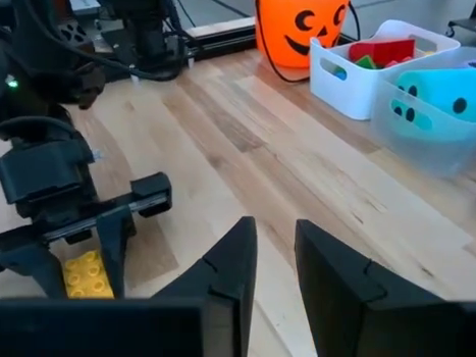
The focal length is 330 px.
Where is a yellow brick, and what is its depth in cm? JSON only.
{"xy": [85, 274], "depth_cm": 27.2}
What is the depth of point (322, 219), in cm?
34.2
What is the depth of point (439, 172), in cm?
38.8
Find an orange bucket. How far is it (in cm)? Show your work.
Location: (300, 14)
Opposite edges: (256, 29), (340, 29)
Size in pixels = 340 - 256 = 84 px
Physical size: about 14.5 cm
Distance from the camera = focal length * physical size / size in pixels = 330 * 14.5 / 84 = 57.0 cm
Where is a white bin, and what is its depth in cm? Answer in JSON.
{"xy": [348, 93], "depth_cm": 46.3}
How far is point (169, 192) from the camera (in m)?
0.304
